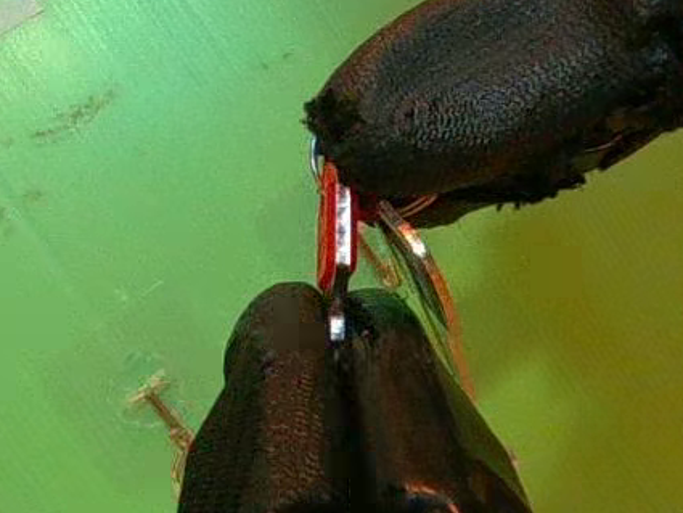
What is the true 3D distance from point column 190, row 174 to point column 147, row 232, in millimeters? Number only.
23

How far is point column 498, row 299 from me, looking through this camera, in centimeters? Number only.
22.5

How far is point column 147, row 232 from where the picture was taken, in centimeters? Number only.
20.1

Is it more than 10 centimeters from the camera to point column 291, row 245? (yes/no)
Yes.

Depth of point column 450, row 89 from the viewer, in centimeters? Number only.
7.3

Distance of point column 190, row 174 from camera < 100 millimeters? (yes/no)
No.

